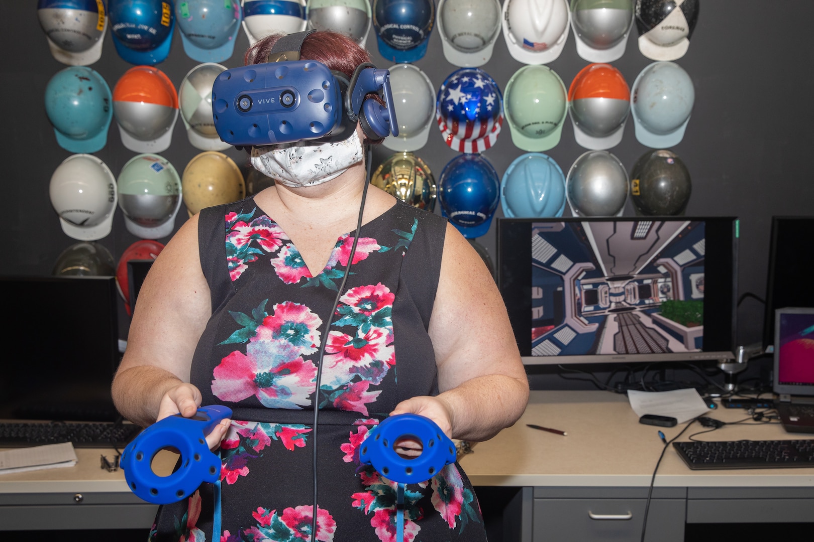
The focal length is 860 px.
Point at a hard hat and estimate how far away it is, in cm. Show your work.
Position in the image: (535, 107)
Edge pixels: (535, 65), (535, 151)
Apparent size = 151 - 65 = 86 px
Physical size: about 22.9 cm
Depth = focal length * physical size / apparent size = 860 * 22.9 / 86 = 229.0 cm
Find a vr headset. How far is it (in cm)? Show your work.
Position in the image: (299, 100)
Edge pixels: (212, 100), (392, 100)
Apparent size = 392 - 212 = 180 px
Physical size: about 28.2 cm
Depth = focal length * physical size / apparent size = 860 * 28.2 / 180 = 134.7 cm
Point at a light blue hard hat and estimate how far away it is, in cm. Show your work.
Position in the image: (79, 109)
Edge pixels: (72, 65), (86, 152)
Apparent size = sqrt((86 - 72)^2 + (152 - 65)^2) = 88 px
Physical size: about 23.5 cm
Depth = focal length * physical size / apparent size = 860 * 23.5 / 88 = 229.7 cm
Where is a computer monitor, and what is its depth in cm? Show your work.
Position in the image: (619, 288)
Edge pixels: (499, 283), (735, 292)
Apparent size = sqrt((735 - 499)^2 + (292 - 283)^2) = 236 px
Physical size: about 60.4 cm
Depth = focal length * physical size / apparent size = 860 * 60.4 / 236 = 220.1 cm
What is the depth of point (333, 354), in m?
1.358
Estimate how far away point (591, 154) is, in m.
2.341
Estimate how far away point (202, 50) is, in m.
2.354
